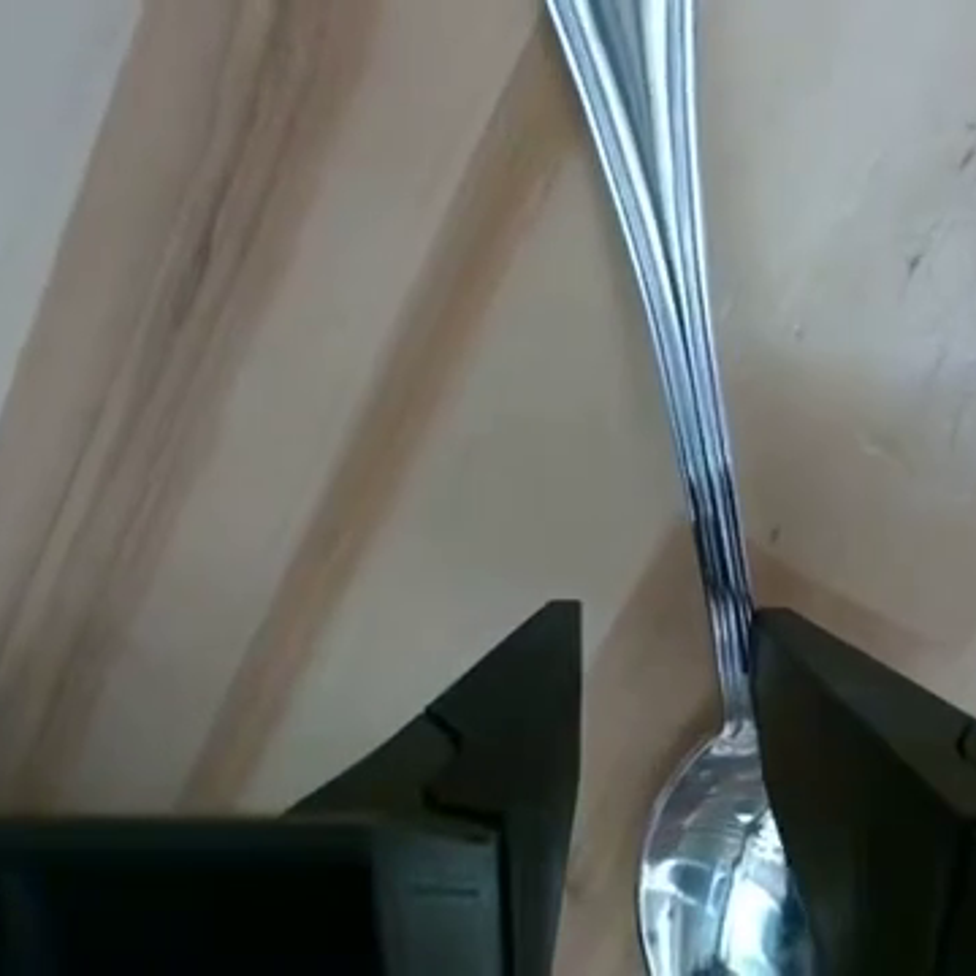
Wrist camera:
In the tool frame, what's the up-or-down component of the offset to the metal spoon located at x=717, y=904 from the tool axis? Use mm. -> 44 mm down
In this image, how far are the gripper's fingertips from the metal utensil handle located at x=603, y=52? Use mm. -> 70 mm
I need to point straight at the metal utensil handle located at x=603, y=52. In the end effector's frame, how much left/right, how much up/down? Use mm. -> 9 mm to the left, then 67 mm up
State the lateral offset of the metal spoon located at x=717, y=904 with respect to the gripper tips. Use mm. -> 8 mm to the right
